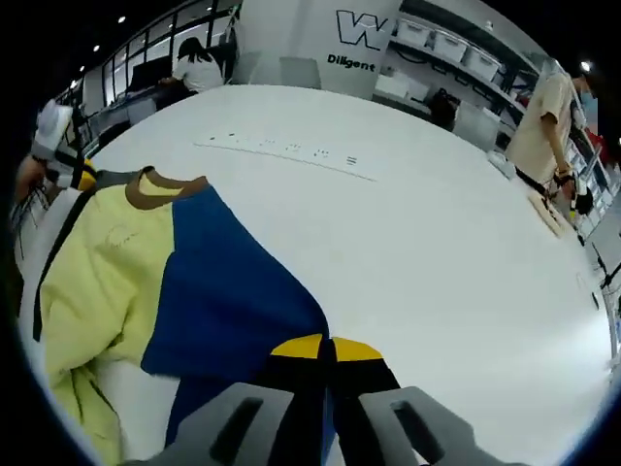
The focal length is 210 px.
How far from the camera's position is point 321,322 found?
0.12 meters

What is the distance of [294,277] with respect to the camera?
0.14 meters

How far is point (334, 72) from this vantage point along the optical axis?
5.527 ft

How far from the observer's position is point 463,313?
0.14 m

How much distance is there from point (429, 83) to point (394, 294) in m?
2.48

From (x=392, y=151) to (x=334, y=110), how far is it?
0.24m

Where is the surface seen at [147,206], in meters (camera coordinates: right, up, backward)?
(-0.190, 0.041, -0.160)

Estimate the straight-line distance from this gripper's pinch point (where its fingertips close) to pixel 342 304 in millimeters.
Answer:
17

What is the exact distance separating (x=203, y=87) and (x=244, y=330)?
72.88 inches

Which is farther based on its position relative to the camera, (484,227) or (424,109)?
(424,109)

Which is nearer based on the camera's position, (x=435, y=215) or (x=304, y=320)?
(x=304, y=320)

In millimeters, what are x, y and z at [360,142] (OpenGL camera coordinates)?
(66, 176, -322)

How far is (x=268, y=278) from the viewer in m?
0.13

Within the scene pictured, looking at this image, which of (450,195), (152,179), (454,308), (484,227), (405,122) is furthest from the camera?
(405,122)

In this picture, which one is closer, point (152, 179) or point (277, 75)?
point (152, 179)

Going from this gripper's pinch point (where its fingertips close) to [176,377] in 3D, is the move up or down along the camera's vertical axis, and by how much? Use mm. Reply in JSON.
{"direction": "down", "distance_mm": 28}

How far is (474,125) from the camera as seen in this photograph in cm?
112.2

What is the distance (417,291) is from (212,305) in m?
0.15

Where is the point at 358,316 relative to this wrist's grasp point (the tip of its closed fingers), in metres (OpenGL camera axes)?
(0.014, 0.005, -0.007)

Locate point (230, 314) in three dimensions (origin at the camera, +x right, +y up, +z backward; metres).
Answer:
(-0.057, -0.044, -0.113)

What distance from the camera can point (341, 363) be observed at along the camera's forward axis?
81mm

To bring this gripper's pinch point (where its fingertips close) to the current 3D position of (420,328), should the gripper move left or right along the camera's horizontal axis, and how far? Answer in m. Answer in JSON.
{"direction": "right", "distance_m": 0.062}

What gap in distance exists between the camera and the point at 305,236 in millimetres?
173

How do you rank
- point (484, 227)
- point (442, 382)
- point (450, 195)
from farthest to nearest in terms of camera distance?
point (450, 195)
point (484, 227)
point (442, 382)

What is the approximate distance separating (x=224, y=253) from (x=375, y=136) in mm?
358

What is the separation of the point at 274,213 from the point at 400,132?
410 millimetres

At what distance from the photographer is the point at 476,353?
0.12 metres
